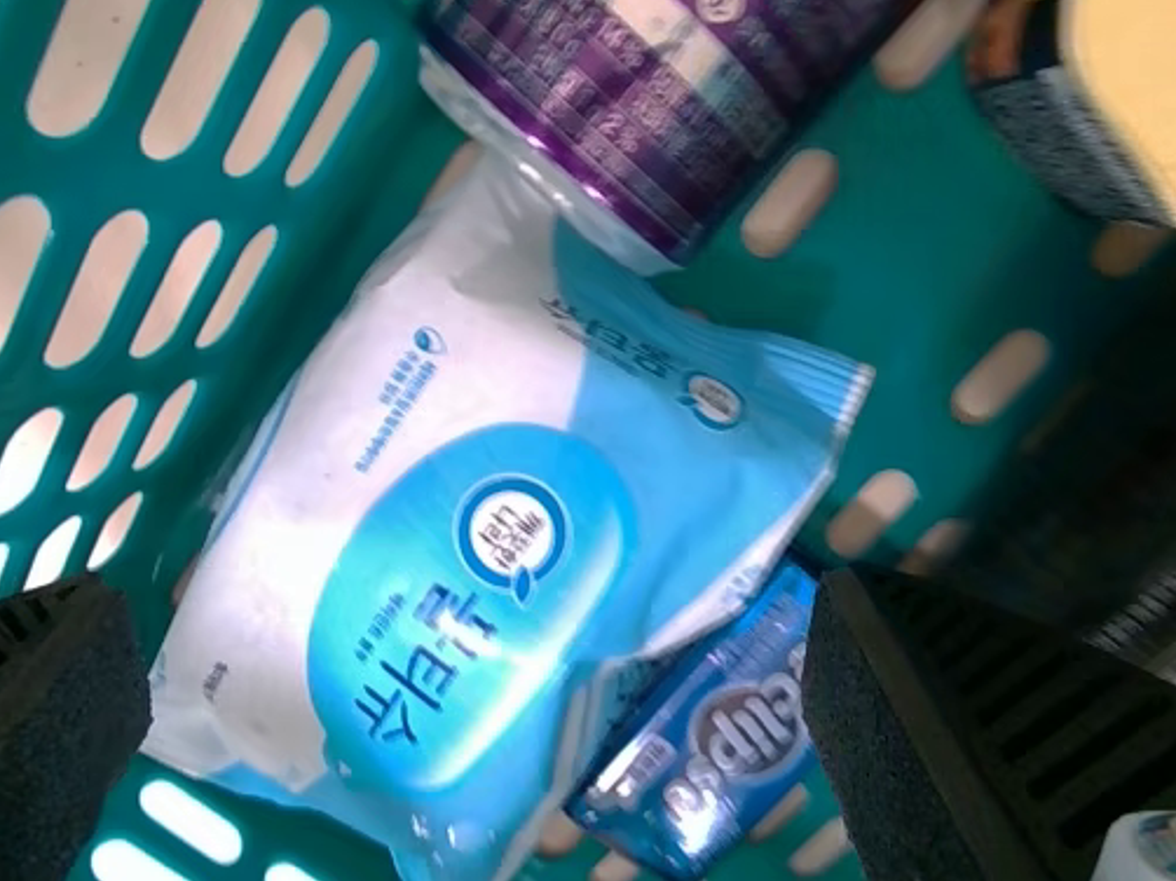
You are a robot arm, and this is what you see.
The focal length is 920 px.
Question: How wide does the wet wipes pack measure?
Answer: 3 in.

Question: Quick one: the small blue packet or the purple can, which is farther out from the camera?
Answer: The small blue packet.

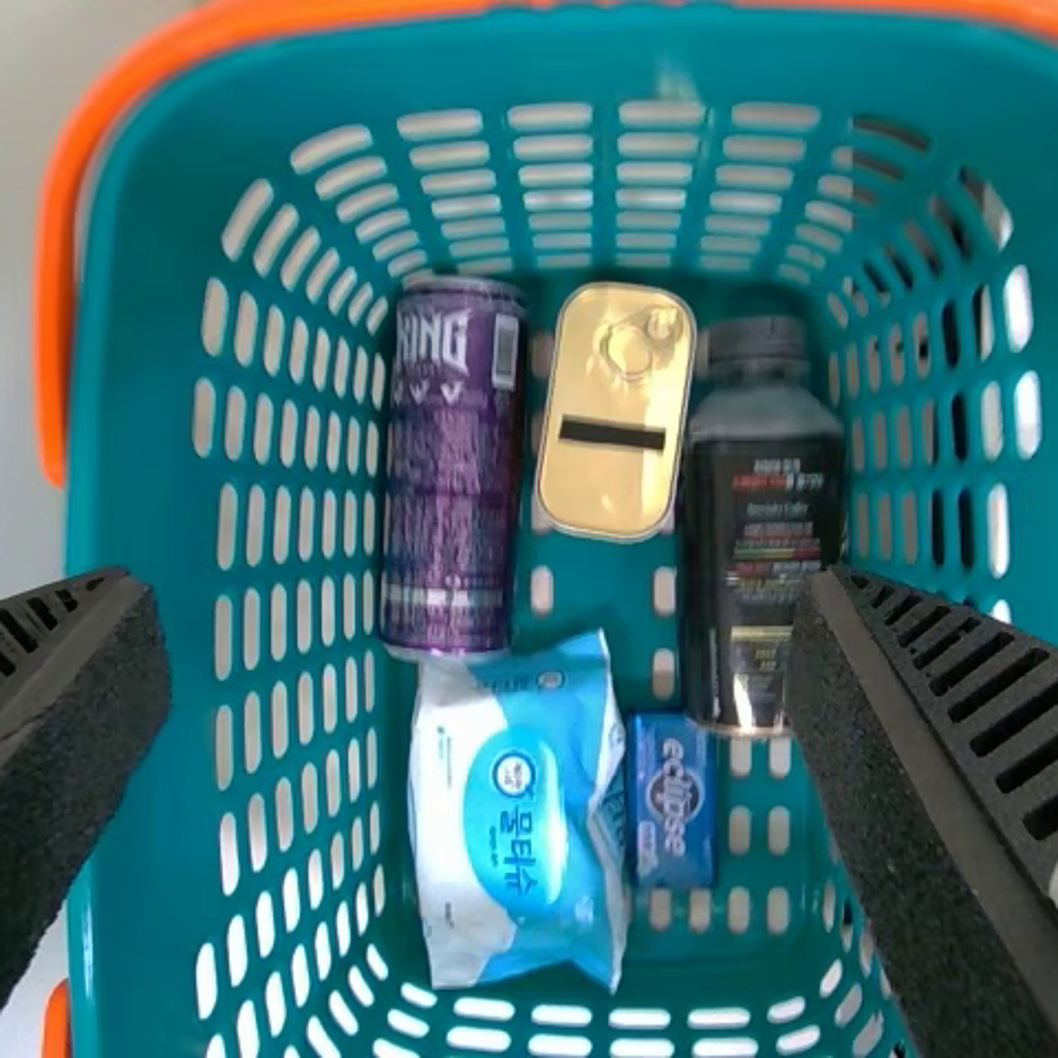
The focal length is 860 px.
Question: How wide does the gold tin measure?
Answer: 2 in.

